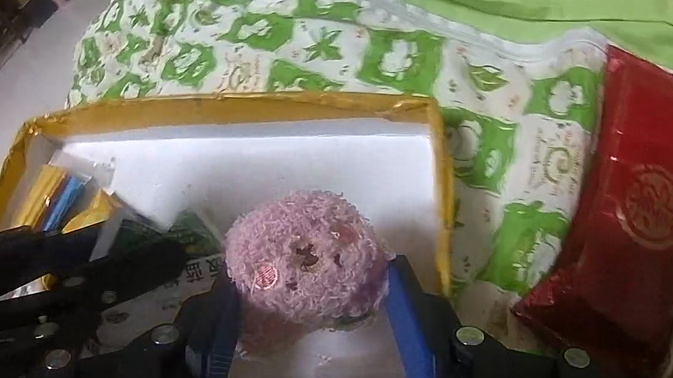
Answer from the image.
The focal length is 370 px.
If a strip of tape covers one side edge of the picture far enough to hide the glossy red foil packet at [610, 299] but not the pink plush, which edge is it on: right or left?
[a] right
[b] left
a

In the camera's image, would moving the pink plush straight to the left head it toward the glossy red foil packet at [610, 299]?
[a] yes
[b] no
b

